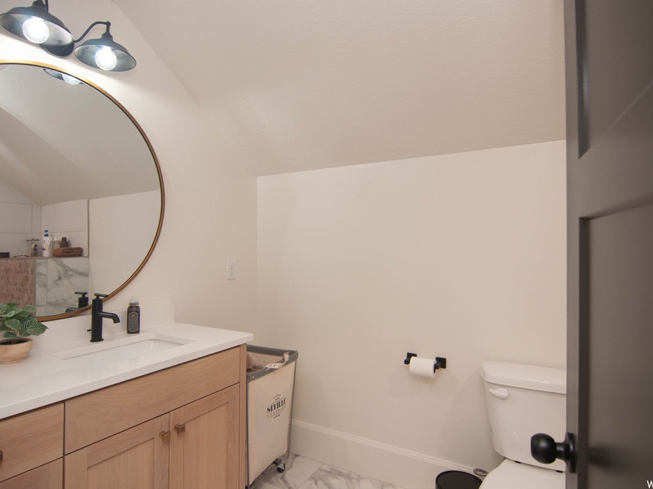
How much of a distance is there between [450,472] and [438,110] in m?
1.70

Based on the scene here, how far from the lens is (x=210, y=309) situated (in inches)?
83.0

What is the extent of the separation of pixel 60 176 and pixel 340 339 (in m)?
1.59

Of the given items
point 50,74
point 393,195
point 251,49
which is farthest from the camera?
point 393,195

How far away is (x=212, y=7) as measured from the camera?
5.30ft

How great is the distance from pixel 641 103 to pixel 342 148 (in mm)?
1794

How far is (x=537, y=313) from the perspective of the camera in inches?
67.8

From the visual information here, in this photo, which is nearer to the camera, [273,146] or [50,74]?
[50,74]

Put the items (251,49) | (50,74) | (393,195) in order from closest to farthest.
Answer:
(50,74)
(251,49)
(393,195)

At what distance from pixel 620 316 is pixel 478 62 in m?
1.38

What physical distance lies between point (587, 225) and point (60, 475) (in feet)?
4.33

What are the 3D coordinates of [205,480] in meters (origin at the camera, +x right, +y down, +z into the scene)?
(-0.46, 0.89, 1.41)

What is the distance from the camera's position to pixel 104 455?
108 cm

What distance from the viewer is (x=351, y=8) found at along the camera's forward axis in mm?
1469

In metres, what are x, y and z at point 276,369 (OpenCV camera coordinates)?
(-0.26, 0.64, 1.93)

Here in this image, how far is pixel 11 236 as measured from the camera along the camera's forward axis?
4.39 feet

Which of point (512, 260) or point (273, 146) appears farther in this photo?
point (273, 146)

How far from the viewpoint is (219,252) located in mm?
2173

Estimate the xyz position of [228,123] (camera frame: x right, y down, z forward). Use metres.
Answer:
(-0.56, -0.69, 2.13)

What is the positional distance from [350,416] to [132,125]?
6.27 feet

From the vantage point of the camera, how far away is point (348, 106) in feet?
6.05

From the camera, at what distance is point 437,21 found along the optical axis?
1.42m

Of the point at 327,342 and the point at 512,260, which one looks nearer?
the point at 512,260
